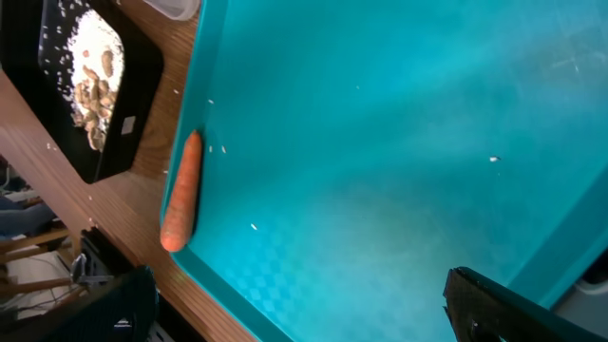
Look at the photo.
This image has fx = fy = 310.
the carrot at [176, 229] left or right of hand - left
forward reach from the fingertips to the carrot - 18.2 cm
forward gap from the fingertips along the approach axis to the black tray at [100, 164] - 23.2 cm
